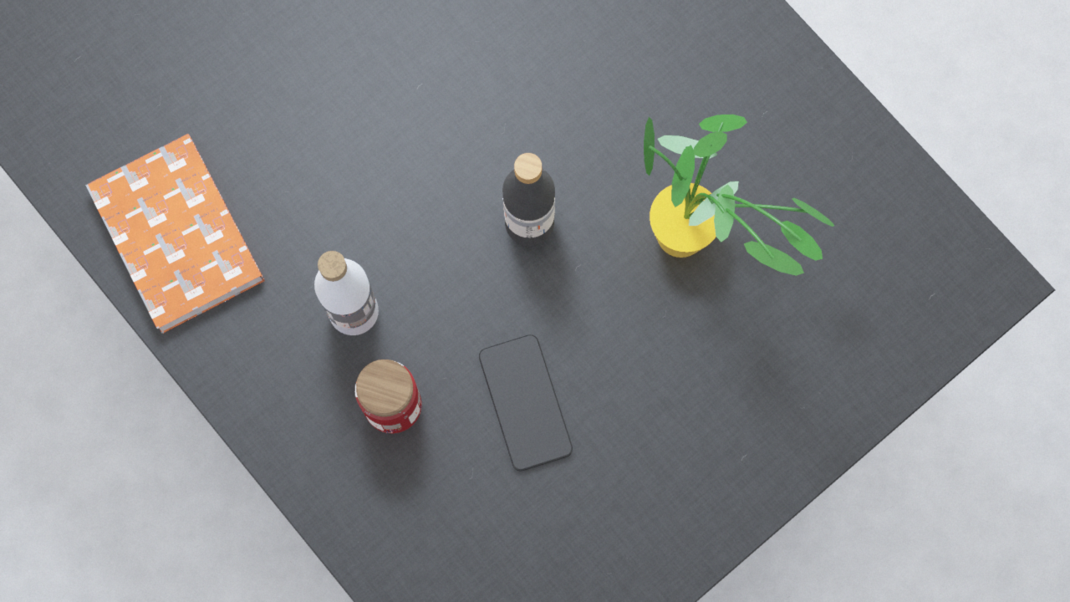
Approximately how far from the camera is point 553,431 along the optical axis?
2128mm

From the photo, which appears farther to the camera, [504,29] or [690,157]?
[504,29]

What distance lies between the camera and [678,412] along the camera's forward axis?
2141 millimetres

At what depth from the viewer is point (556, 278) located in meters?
2.177

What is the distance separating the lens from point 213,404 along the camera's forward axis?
214.5 cm

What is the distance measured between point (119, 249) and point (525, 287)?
48.7 cm

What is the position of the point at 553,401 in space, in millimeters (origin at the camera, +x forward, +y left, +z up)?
(2136, -22, -119)

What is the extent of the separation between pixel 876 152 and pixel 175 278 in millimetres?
863

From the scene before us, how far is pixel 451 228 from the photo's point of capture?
219.2 cm

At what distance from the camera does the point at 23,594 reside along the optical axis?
2856 millimetres

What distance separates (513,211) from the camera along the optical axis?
2.057 meters

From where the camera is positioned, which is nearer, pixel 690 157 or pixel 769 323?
pixel 690 157

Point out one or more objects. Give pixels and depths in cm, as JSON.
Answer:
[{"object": "phone", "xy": [525, 402], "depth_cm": 213.6}, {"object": "book", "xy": [175, 233], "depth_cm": 216.2}]

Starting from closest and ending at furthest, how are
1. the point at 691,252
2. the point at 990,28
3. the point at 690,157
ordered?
1. the point at 690,157
2. the point at 691,252
3. the point at 990,28

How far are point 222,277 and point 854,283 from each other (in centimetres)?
75.7

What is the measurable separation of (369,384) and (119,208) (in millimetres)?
402

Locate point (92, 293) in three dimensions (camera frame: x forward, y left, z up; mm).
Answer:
(2964, 726, 13)

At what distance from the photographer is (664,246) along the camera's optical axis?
2.127 m
